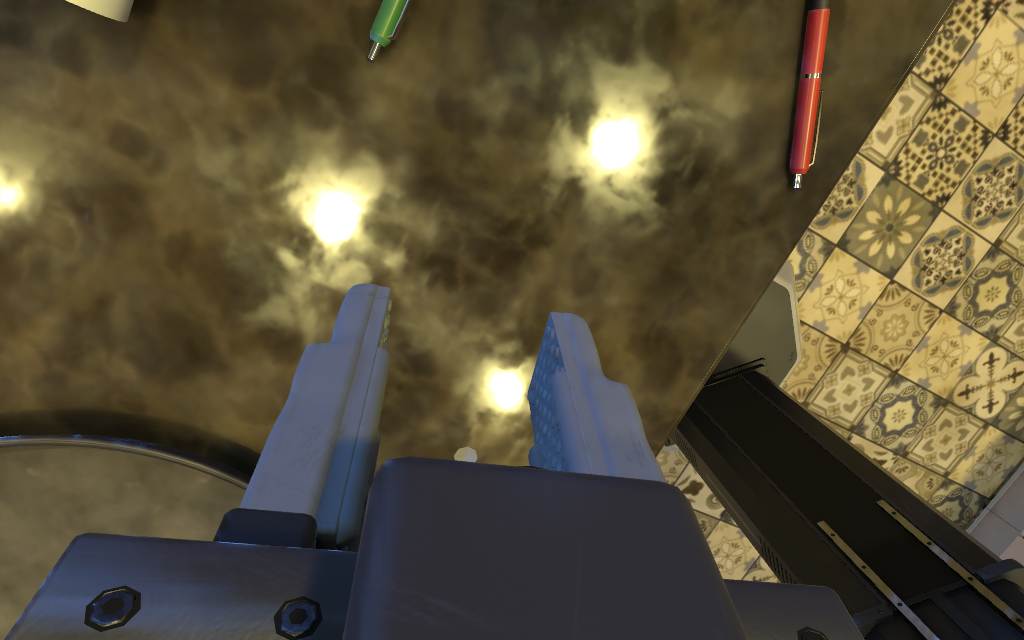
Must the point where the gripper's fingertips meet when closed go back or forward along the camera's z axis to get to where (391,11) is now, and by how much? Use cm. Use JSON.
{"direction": "forward", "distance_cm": 10.8}

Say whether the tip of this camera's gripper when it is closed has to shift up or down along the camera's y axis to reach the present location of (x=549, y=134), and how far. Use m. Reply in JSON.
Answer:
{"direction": "up", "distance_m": 0.103}

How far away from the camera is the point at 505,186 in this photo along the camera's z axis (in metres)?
0.310

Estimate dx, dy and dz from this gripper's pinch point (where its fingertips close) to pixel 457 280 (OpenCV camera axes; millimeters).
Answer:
(-17, -28, 166)

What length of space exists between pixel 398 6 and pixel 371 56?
0.082 ft

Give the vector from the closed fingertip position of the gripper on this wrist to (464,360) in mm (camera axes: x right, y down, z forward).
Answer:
(-15, 17, 183)

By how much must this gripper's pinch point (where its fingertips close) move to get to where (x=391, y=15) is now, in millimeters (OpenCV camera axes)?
(-42, -145, 109)

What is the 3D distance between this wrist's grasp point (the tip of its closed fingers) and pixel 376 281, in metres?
0.173

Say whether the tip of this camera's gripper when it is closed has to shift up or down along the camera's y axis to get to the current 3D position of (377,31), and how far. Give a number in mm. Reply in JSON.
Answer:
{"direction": "up", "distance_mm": 138}

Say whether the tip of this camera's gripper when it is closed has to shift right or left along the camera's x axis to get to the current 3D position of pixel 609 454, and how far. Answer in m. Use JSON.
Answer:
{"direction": "right", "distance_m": 0.031}

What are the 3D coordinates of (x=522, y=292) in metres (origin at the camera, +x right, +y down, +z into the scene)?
(0.006, -0.016, 0.331)

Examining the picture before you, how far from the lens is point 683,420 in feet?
3.758

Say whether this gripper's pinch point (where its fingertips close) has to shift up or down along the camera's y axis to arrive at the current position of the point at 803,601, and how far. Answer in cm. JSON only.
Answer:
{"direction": "down", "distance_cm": 3.1}

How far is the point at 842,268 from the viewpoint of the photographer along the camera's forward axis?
1.471 metres

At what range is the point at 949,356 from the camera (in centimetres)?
161.4

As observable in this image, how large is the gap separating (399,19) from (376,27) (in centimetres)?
1.1

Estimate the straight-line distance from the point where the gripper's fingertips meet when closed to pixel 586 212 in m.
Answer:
0.184

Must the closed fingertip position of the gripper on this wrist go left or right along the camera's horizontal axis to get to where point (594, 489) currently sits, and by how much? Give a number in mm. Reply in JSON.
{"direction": "right", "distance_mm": 21}

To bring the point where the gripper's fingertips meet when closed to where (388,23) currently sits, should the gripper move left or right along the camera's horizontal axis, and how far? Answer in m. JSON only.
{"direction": "left", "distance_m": 0.043}
